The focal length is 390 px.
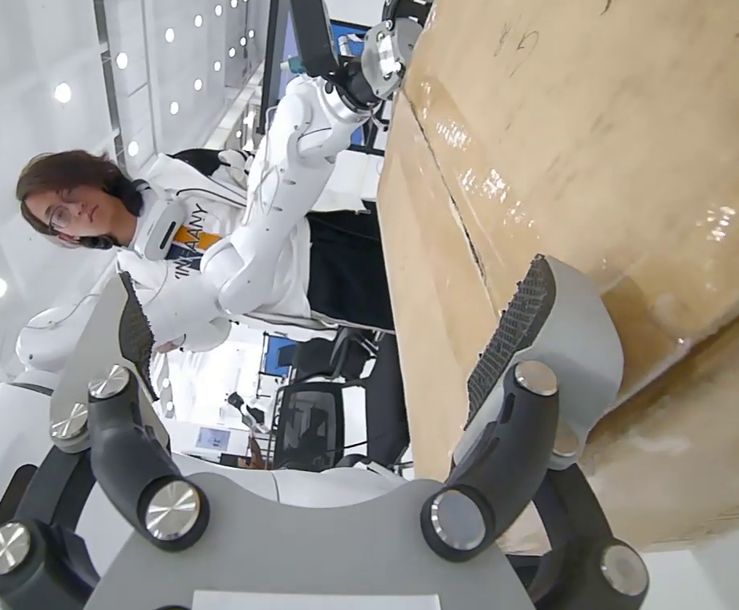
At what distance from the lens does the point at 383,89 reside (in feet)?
1.256

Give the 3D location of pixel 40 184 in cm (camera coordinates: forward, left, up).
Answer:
(70.6, 70.7, 24.9)

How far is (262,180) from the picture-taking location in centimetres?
55.0

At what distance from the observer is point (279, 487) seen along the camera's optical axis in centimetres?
47.7

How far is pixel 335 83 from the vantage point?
408 millimetres

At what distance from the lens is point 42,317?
0.503 metres

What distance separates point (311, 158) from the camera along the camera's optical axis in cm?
50.8

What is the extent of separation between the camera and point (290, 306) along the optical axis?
2.827ft

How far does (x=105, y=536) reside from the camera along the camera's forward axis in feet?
1.182

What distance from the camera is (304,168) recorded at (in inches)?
20.49
